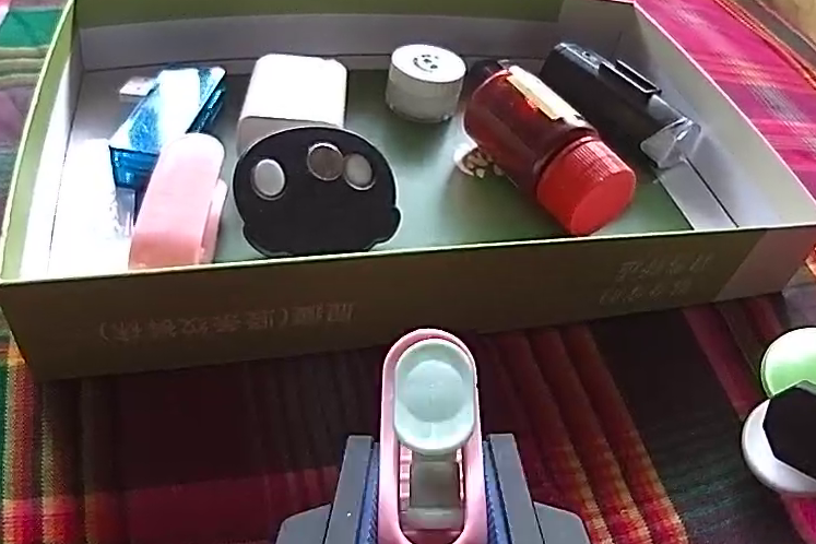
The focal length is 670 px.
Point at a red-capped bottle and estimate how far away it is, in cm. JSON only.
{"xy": [536, 139], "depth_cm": 20.3}
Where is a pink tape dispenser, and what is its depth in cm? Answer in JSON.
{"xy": [427, 449], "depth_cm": 10.6}
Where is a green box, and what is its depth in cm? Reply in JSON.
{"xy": [476, 257], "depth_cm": 15.3}
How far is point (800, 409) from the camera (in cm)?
12.8
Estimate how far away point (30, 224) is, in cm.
15.1
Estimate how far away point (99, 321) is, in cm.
13.4
